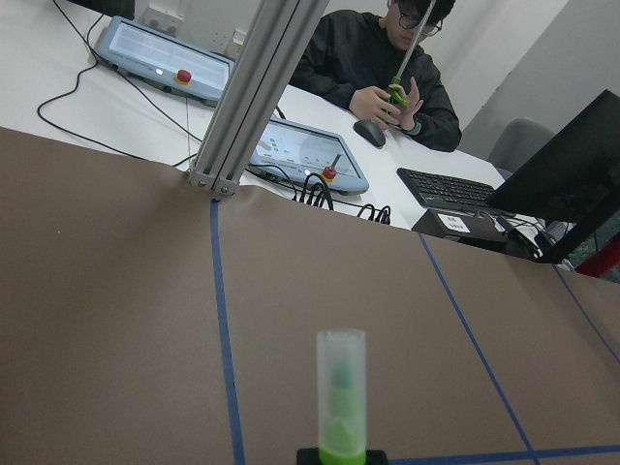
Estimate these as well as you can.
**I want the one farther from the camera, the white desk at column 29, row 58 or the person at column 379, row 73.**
the person

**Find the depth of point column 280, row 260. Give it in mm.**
about 580 mm

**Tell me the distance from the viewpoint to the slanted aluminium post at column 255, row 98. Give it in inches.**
about 21.6 in

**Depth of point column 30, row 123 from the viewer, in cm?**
about 69.5 cm

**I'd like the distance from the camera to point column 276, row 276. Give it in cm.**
about 55.6 cm

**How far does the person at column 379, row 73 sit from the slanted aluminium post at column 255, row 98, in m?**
about 0.990 m

